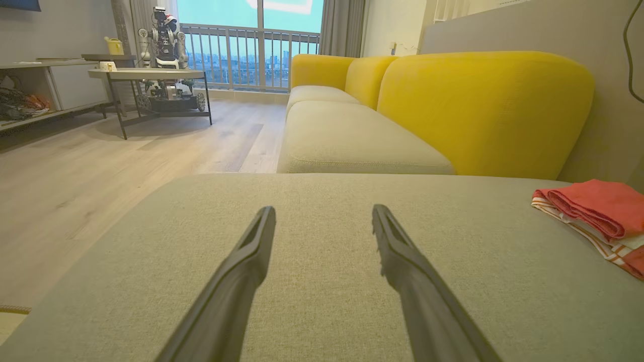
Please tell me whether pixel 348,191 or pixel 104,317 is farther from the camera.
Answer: Pixel 348,191.
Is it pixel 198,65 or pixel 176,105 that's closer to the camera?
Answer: Pixel 176,105.
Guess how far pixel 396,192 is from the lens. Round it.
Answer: About 45 centimetres.
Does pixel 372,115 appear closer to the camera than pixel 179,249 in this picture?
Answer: No.
